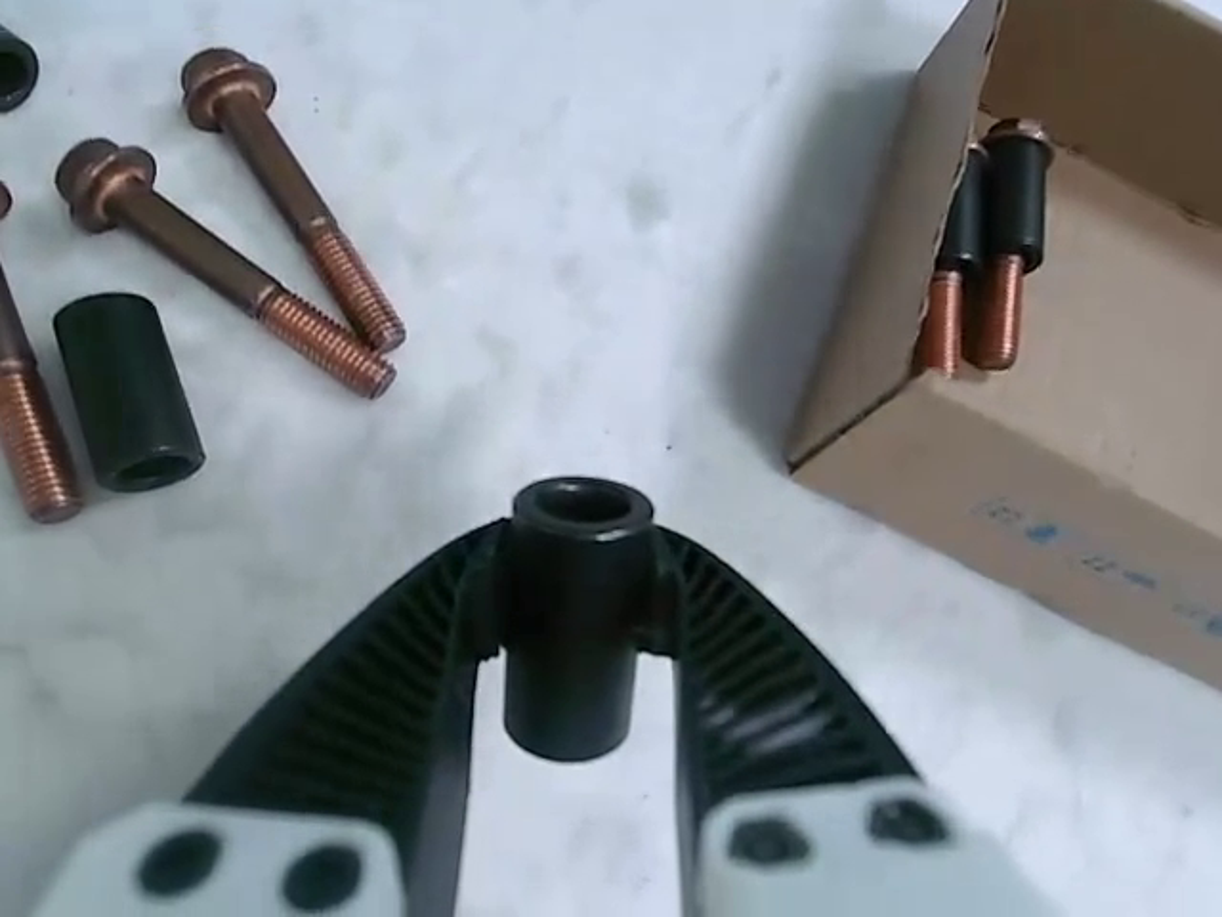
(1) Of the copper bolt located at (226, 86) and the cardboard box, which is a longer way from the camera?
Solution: the copper bolt
